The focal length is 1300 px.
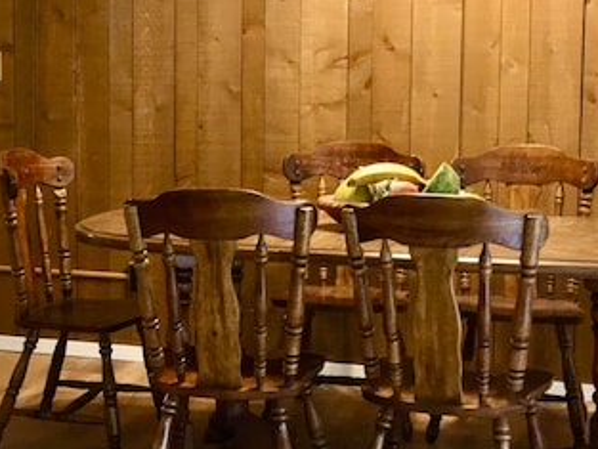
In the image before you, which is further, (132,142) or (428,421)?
(132,142)

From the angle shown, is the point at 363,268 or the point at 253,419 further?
the point at 253,419

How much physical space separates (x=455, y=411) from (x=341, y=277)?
53.6 inches

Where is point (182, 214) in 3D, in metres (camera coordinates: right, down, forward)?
(-0.25, -0.02, 2.83)

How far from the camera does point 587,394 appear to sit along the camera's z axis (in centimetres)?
449

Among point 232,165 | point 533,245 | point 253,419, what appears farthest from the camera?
point 232,165

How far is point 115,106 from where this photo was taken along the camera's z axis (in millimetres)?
4785

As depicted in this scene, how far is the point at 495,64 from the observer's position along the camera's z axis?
14.6ft

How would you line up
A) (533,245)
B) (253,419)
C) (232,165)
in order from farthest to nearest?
(232,165) > (253,419) > (533,245)

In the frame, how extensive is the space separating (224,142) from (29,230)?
1.16 metres

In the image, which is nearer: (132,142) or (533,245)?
(533,245)

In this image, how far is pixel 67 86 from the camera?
15.8 feet

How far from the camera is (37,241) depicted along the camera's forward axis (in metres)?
3.69

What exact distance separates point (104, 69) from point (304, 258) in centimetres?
216

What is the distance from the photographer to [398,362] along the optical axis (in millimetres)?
2887

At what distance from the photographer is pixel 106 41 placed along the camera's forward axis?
4.77m

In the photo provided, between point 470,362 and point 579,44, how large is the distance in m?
1.15

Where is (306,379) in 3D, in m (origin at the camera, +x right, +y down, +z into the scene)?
(0.02, 0.36, 3.05)

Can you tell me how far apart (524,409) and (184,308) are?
1.18 meters

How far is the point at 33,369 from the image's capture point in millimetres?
4672

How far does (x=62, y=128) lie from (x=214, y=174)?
627 millimetres

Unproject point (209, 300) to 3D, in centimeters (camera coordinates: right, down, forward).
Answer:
(-20, 17, 289)

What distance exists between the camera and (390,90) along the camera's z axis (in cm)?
453
